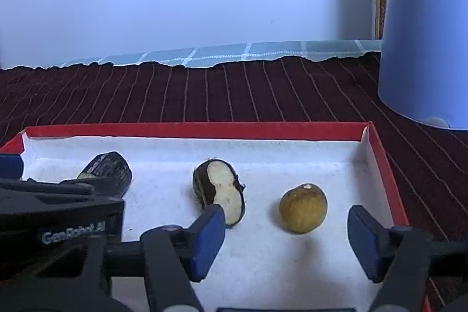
**Question:** To get the blue kettle more centred, should the arm rotate the camera a bit right?
**Answer:** Yes

**Question:** Would the claim that the dull tan fruit at (304, 204) is larger than the blue kettle be incorrect for the real objects?
**Answer:** Yes

**Question:** If you need the shorter item, which of the dull tan fruit at (304, 204) or the blue kettle should you not choose?
**Answer:** The blue kettle

**Question:** If something struck the blue kettle on its right as seen in the photo, would the blue kettle move toward the middle or the edge of the frame?
**Answer:** The middle

**Question:** If the robot must leave behind whichever item appears nearer the bottom of the photo, which of the dull tan fruit at (304, 204) or the blue kettle does it take?
**Answer:** The blue kettle

**Question:** If a second camera were placed far out along the first camera's view direction, facing back at it, which object would it see as more distant, the blue kettle or the dull tan fruit at (304, 204)?
**Answer:** The dull tan fruit

